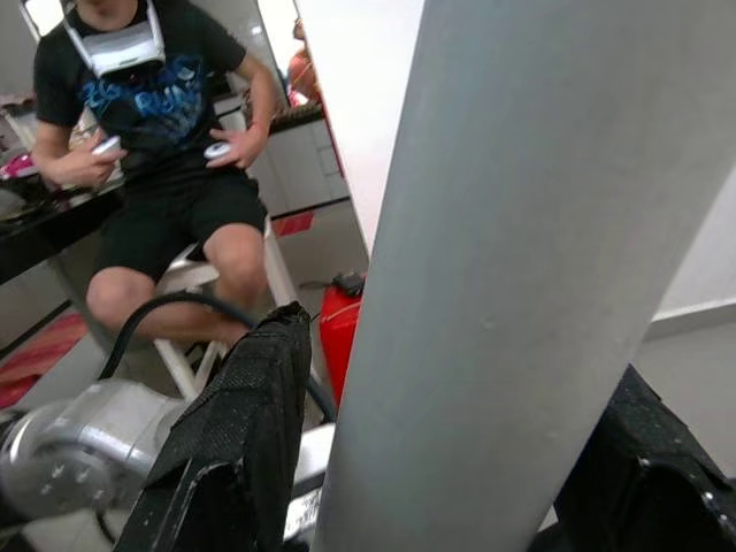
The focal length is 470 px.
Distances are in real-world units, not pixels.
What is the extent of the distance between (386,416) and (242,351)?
30mm

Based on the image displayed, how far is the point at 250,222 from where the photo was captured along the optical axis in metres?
1.17

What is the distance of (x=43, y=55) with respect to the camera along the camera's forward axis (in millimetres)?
1066

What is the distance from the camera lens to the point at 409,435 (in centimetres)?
6.4

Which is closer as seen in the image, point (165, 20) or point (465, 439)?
point (465, 439)

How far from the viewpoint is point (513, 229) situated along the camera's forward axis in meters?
0.05

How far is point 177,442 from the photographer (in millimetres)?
65

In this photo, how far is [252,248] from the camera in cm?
113.0

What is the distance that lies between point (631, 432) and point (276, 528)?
0.05 meters

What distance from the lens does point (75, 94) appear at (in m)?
1.10

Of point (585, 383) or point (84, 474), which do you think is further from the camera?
point (84, 474)

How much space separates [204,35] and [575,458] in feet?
4.28

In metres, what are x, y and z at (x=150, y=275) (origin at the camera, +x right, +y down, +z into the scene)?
(-0.528, 0.002, 1.091)

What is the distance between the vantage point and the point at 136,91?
109.5cm

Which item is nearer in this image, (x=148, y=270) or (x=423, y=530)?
(x=423, y=530)

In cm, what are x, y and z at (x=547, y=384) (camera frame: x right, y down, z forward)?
(2.1, 1.3, 5.6)
